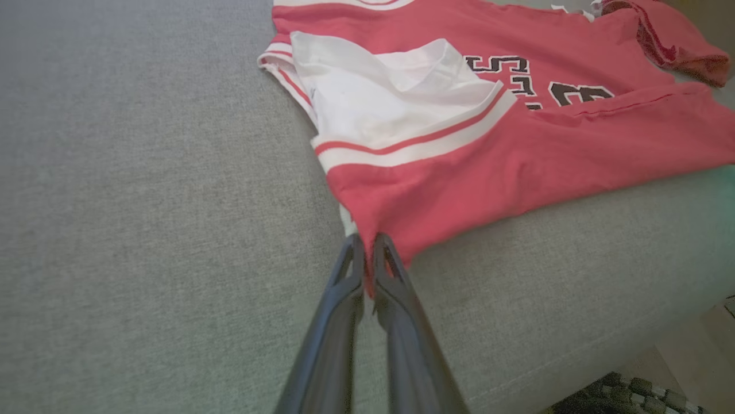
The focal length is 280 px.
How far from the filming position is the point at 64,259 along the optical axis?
116 mm

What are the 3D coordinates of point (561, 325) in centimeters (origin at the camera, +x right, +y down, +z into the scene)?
(11.1, 6.1, 15.7)

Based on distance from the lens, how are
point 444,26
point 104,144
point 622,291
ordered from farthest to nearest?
point 444,26
point 622,291
point 104,144

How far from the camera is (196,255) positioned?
0.420 feet

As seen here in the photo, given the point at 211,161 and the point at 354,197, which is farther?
the point at 211,161

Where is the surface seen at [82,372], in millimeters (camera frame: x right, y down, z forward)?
(-112, 61, 103)

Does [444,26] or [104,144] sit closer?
[104,144]

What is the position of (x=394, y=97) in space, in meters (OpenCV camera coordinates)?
(0.015, -0.070, 0.160)

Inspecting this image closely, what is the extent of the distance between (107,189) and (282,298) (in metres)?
0.102

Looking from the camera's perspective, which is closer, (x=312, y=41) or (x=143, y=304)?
(x=143, y=304)

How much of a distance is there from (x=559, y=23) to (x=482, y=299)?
330 millimetres

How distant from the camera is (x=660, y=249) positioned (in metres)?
0.196

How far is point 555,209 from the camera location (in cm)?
18.4

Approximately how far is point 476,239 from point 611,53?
309 millimetres

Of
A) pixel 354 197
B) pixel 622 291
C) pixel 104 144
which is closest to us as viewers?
pixel 354 197

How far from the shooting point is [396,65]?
191mm

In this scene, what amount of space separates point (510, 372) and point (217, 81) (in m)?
0.237

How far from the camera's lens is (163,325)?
11.5cm

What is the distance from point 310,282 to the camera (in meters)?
0.134

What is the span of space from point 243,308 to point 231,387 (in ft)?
0.103

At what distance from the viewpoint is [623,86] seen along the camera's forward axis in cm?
25.4

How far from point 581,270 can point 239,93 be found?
241 millimetres

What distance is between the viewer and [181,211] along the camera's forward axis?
0.441ft
